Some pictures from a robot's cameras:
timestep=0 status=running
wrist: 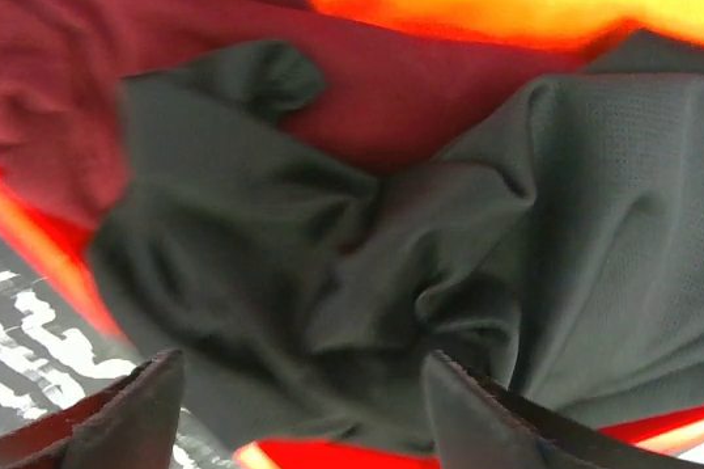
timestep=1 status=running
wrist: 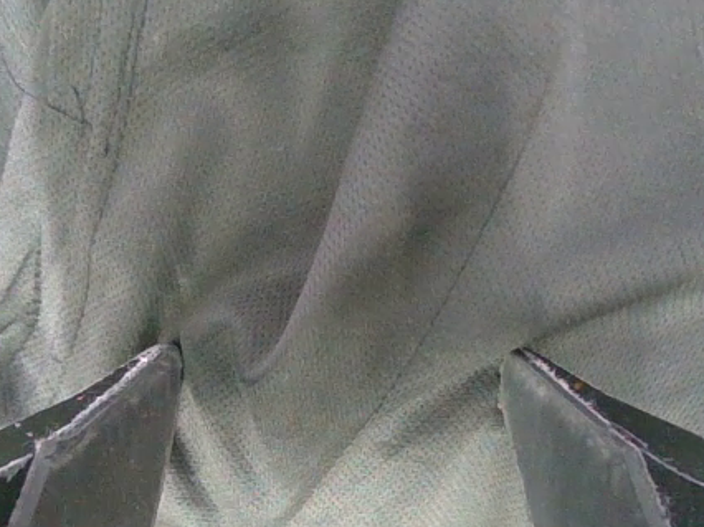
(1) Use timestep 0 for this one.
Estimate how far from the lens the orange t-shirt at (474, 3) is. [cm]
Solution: 14.1 centimeters
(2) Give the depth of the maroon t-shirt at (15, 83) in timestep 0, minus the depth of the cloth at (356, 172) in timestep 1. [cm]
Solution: 2.6 centimeters
